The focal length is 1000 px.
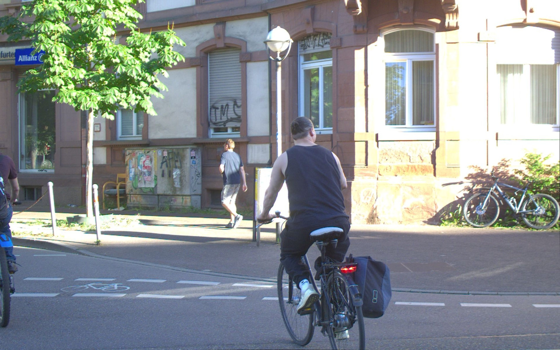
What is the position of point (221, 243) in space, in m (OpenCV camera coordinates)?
(-0.99, 1.24, 17.46)

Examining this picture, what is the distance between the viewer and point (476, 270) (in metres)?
13.9

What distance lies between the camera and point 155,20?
24.6 meters

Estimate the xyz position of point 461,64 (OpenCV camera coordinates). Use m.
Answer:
(3.44, -1.99, 18.74)

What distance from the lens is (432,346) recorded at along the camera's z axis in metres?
8.22

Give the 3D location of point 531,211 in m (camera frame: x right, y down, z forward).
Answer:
(4.58, 0.72, 18.07)

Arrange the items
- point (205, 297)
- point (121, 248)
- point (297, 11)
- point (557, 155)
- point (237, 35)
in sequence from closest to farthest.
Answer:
point (205, 297) → point (121, 248) → point (557, 155) → point (297, 11) → point (237, 35)

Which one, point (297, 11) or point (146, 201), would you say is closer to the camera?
point (297, 11)

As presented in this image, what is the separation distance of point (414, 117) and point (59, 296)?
9.78 m

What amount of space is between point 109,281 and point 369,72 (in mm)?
8076

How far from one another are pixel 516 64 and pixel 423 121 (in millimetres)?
2063

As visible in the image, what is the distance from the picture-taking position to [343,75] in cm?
1981

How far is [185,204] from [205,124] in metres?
1.93

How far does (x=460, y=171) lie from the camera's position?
61.7 feet

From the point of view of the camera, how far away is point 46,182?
26.7 m

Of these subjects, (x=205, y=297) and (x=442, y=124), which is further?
(x=442, y=124)

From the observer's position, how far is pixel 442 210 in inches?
738

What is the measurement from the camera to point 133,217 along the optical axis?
76.7 feet

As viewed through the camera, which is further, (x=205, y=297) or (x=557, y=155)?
(x=557, y=155)

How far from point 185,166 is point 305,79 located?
153 inches

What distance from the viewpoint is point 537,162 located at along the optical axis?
18545mm

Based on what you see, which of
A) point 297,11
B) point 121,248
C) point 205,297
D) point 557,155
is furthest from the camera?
point 297,11

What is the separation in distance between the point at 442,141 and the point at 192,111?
23.7 ft
